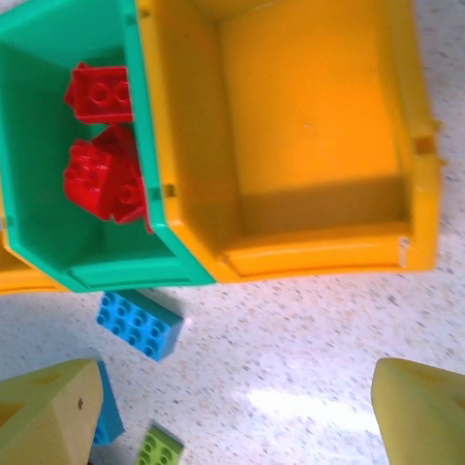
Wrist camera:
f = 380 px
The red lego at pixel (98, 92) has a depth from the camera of 10 inches.
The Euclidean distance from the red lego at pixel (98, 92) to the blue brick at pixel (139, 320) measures 6 inches.
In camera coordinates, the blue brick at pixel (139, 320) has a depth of 11 inches.
